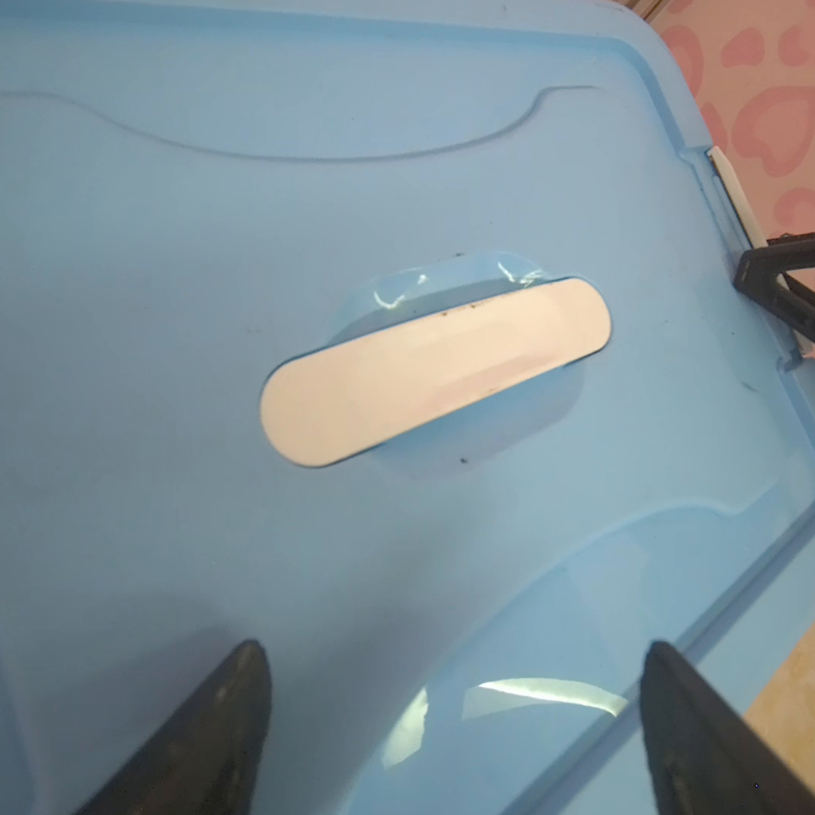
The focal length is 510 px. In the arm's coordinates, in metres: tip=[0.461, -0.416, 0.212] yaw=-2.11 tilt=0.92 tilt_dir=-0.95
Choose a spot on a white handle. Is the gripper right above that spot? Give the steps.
White handle: pixel (433, 370)
Going straight down, the gripper lands at: (397, 660)
Gap right in the picture ≈ 0.006 m
Gap up in the picture ≈ 0.063 m
Picture right, in the arm's axes = (cos(yaw), sin(yaw)) = (cos(-2.11), sin(-2.11)) = (-0.513, -0.858)
Picture up, in the arm's axes = (-sin(yaw), cos(yaw)) = (0.858, -0.513)
Move = gap right · picture right + gap up · picture up = 0.006 · (-0.513, -0.858) + 0.063 · (0.858, -0.513) = (0.051, -0.037) m
New position = tip + move = (0.461, -0.416) + (0.051, -0.037) = (0.512, -0.453) m
Distance to move = √(0.051² + (-0.037)²) = 0.063 m
Lined up (within 0.02 m)? 0.063 ≥ 0.02, so no
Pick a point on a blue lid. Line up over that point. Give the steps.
Blue lid: pixel (54, 319)
Going straight down, the gripper lands at: (397, 660)
Gap right in the picture ≈ -0.075 m
Gap up in the picture ≈ 0.060 m
Picture right, in the arm's axes = (cos(yaw), sin(yaw)) = (cos(-2.11), sin(-2.11)) = (-0.513, -0.858)
Picture up, in the arm's axes = (-sin(yaw), cos(yaw)) = (0.858, -0.513)
Move = gap right · picture right + gap up · picture up = -0.075 · (-0.513, -0.858) + 0.060 · (0.858, -0.513) = (0.090, 0.034) m
New position = tip + move = (0.461, -0.416) + (0.090, 0.034) = (0.551, -0.382) m
Distance to move = √(0.090² + 0.034²) = 0.096 m
Already lined up (within 0.02 m)? 0.096 ≥ 0.02, so no
